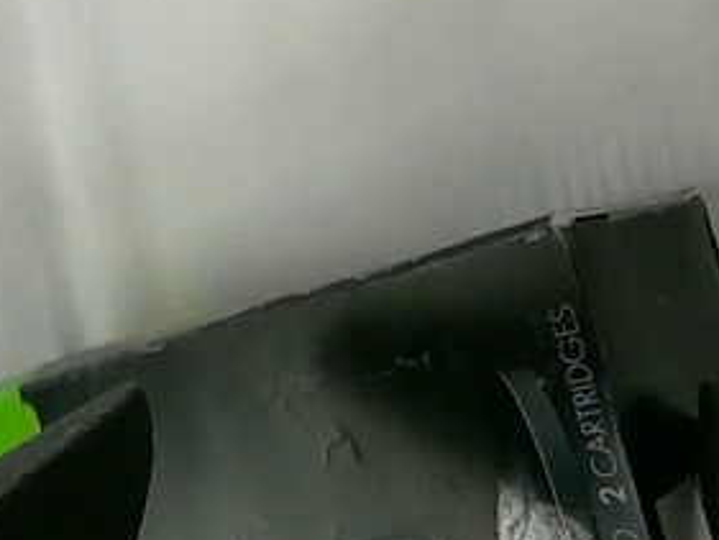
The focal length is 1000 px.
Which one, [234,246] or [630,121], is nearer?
[630,121]

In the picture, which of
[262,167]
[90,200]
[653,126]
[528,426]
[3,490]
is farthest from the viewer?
[90,200]

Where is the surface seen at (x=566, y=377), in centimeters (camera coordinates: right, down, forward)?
(2.9, 1.5, 13.8)

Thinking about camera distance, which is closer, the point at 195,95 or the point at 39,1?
the point at 195,95

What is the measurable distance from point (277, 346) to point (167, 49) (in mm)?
114

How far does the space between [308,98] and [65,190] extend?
88 mm

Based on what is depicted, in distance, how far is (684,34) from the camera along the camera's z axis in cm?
18.5

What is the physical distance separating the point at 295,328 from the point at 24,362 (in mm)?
160

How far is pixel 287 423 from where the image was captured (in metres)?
0.175

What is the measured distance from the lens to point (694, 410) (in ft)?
0.493

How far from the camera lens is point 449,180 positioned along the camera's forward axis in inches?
8.53

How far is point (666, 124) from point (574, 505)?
0.275 feet

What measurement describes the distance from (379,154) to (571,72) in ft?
0.160

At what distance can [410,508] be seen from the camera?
15.9 cm

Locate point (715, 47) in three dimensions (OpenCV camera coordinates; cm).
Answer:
(6.7, -4.2, 18.3)

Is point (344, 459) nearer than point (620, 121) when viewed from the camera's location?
Yes

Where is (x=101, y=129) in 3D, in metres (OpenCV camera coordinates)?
(-0.069, -0.038, 0.275)

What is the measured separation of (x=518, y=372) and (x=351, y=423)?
0.034 meters

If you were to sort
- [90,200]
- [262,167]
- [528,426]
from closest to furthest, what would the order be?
[528,426], [262,167], [90,200]

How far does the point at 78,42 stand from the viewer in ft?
0.907

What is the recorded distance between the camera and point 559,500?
141 millimetres

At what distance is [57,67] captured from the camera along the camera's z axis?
0.282m

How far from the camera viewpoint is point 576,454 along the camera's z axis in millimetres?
139
